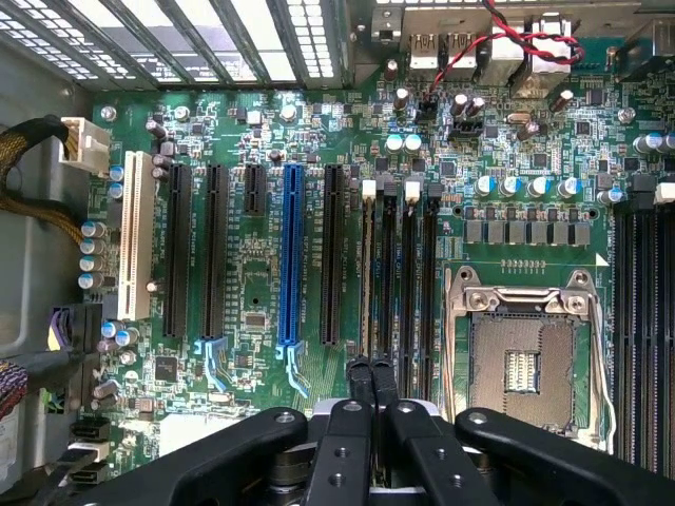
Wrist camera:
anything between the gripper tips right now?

The closed fingertips are at the lower end of the memory slots left of the CPU socket, and they seem to be on or right above a stick there, but I can't confirm a grip.

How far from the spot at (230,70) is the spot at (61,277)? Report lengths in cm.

Just about 13.7 centimetres.

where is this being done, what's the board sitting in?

The board is mounted inside an open metal computer case, with vented slot covers along the top edge.

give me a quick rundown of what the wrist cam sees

It's a top-down view of a green computer motherboard with a bare CPU socket, memory slots on both sides of it, and a row of expansion slots including a blue one and a cream one. Cable bundles come in from the left, and a twisted red and black wire runs over the ports at the top. The black gripper reaches in from the bottom edge.

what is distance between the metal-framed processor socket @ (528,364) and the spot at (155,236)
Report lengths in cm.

Close to 20.2 centimetres.

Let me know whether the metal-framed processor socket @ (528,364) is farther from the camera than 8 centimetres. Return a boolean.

true

